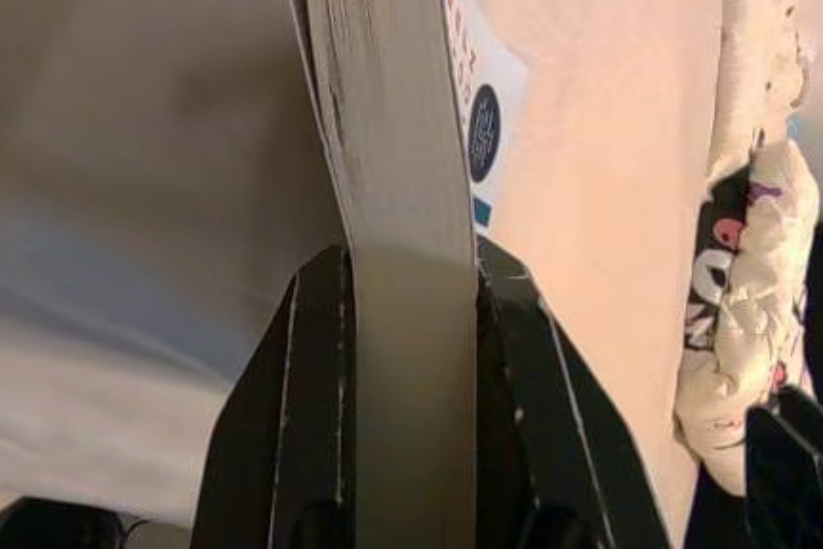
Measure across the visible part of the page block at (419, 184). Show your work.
Actual size ≈ 1.4 cm
Edges: (338, 192), (466, 180)
Size in the image = √((466 − 338)² + (192 − 180)²) = 129 px
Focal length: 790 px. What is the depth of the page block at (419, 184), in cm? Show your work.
Distance = focal length × actual size / size in the image = 790 × 1.4 / 129 = 8.6 cm
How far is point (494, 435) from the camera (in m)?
0.076
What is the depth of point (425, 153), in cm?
8.3
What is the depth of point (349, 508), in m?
0.069
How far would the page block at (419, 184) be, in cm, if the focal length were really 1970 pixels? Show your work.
Distance = focal length × actual size / size in the image = 1970 × 1.4 / 129 = 21.4 cm
